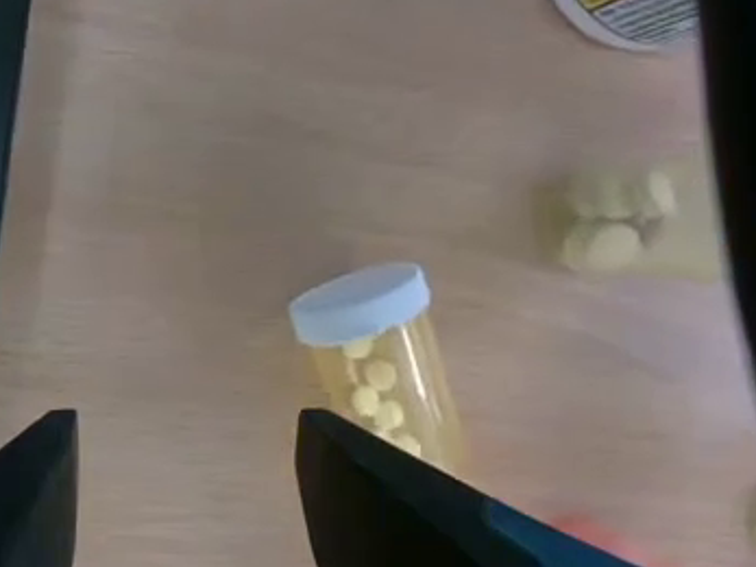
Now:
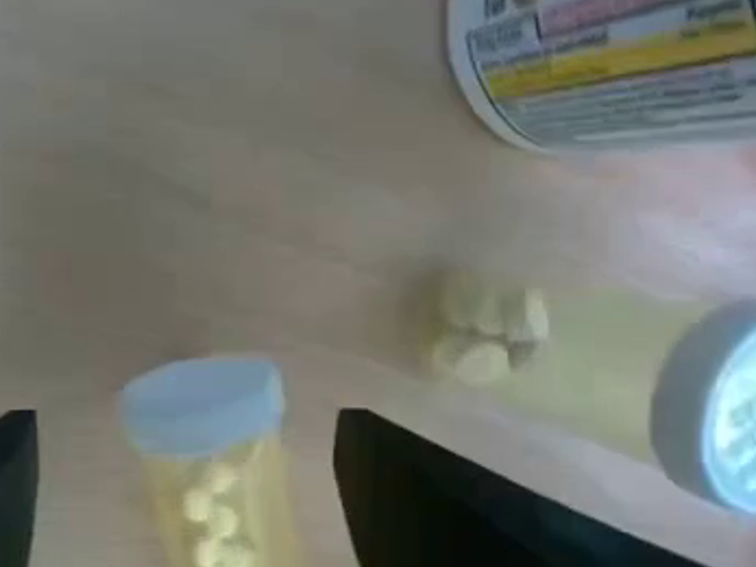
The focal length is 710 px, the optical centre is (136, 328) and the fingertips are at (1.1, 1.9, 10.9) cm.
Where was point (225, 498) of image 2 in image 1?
[382, 370]
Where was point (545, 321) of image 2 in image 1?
[670, 196]
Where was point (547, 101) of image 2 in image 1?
[638, 0]
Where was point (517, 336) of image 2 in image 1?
[646, 214]
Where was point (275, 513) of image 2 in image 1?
[430, 381]
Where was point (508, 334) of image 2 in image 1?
[636, 214]
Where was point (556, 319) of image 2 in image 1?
[679, 193]
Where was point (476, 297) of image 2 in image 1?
[599, 188]
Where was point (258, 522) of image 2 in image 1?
[411, 387]
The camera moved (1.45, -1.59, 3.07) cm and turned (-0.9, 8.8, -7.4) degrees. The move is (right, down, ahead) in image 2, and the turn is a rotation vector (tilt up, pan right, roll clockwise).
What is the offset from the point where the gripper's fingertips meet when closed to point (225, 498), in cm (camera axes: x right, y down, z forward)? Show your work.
Match in image 1: (382, 370)
Lens distortion: small
Corrected for the turn = (382, 370) rotated by (0.9, -8.8, 7.4) degrees = (259, 381)
Shift in y = 381 - 498 = -117 px
Pixels from centre = 381 - 328 = 53 px
Depth = (focal length × move down - pixels from centre × move ahead) / shift = (710 × (-1.59) - 53 × 3.07) / (-117) = (-1128.9 - 162.71) / (-117) = -1291.61 / (-117) = 11.0 cm
Right of the camera = (x - centre x) × depth / focal length = (225 - 136) × 11.0 / 710 = 1.4 cm
Down from the camera = (y - centre y) × depth / focal length = (498 - 328) × 11.0 / 710 = 2.6 cm
From the fingertips = (right, down, depth) - fingertips = (1.4, 2.6, 11.0) - (1.1, 1.9, 10.9) = (0.3, 0.7, 0.1) cm
Between the fingers? yes
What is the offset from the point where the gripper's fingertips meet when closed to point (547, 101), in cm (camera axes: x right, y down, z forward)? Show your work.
Match in image 1: (638, 0)
Lens distortion: small
Corrected for the turn = (638, 0) rotated by (0.9, -8.8, 7.4) degrees = (526, 72)
Shift in y = 72 - 101 = -29 px
Pixels from centre = 72 - 328 = -256 px
Depth = (focal length × move down - pixels from centre × move ahead) / shift = (710 × (-1.59) - (-256) × 3.07) / (-29) = (-1128.9 - (-785.92)) / (-29) = -342.98 / (-29) = 11.8 cm
Right of the camera = (x - centre x) × depth / focal length = (547 - 136) × 11.8 / 710 = 6.8 cm
Down from the camera = (y - centre y) × depth / focal length = (101 - 328) × 11.8 / 710 = -3.8 cm
From the fingertips = (right, down, depth) - fingertips = (6.8, -3.8, 11.8) - (1.1, 1.9, 10.9) = (5.7, -5.7, 0.9) cm
Between the fingers? no
